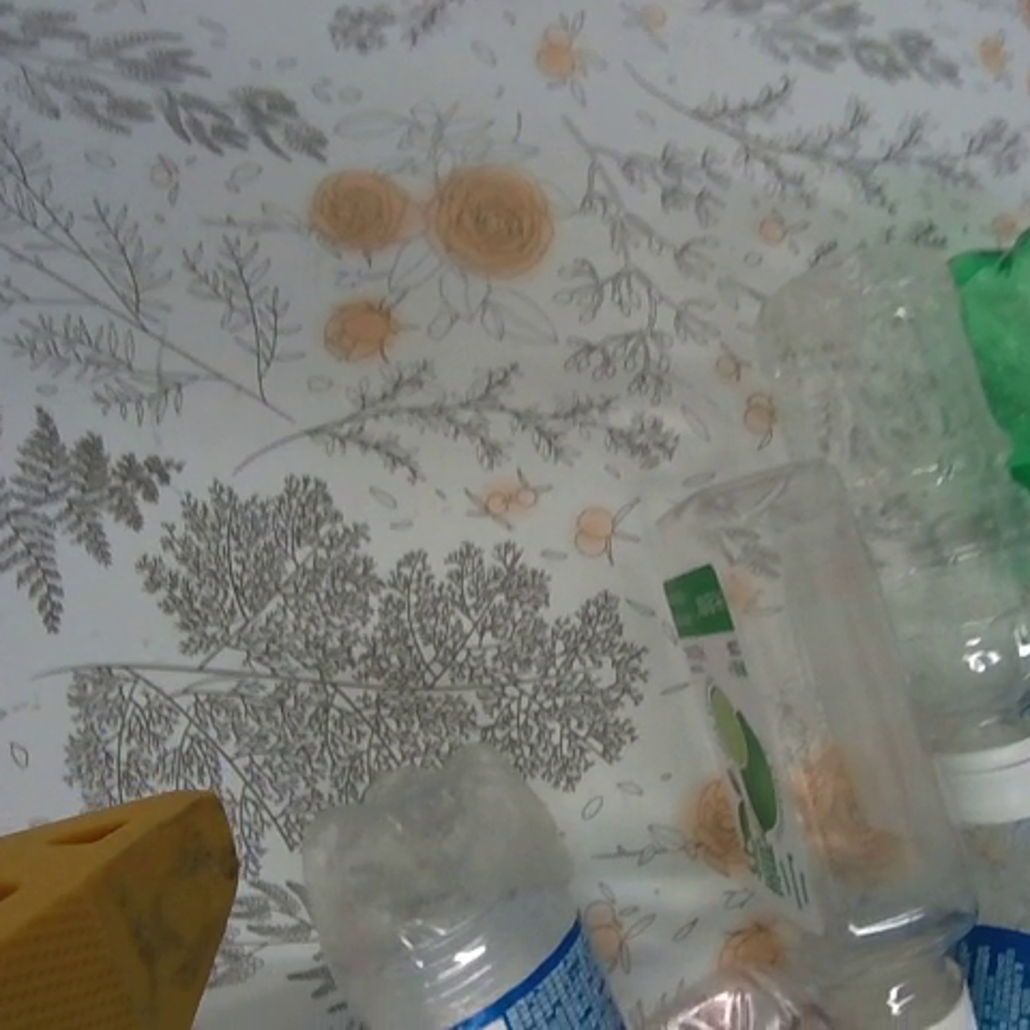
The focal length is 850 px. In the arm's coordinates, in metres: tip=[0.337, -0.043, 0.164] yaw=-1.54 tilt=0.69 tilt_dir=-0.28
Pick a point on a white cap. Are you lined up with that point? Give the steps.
White cap: at (992, 784)
Spot straight below the gripper: (523, 747)
Error right in the picture ≈ 0.126 m
Error up in the picture ≈ -0.012 m
Picture right, in the arm's axes = (cos(yaw), sin(yaw)) = (cos(-1.54), sin(-1.54)) = (0.031, -1.000)
Picture up, in the arm's axes = (-sin(yaw), cos(yaw)) = (1.000, 0.031)
Move = error right × picture right + error up × picture up = 0.126 × (0.031, -1.000) + (-0.012) × (1.000, 0.031) = (-0.008, -0.126) m
Goal = tip + move = (0.337, -0.043) + (-0.008, -0.126) = (0.329, -0.169) m
Length of the move = √((-0.008)² + (-0.126)²) = 0.126 m
Lined up (within 0.02 m)? 0.126 ≥ 0.02, so no
